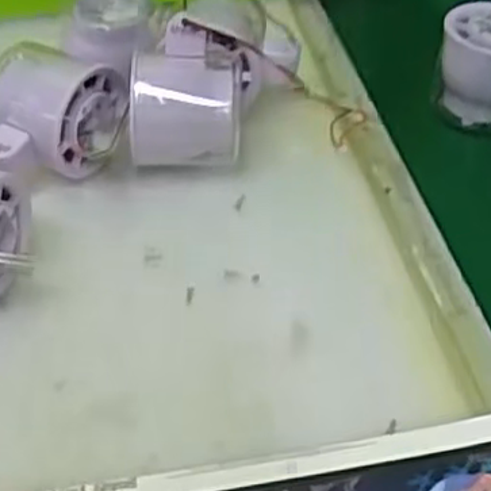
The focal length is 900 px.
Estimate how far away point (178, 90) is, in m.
0.450
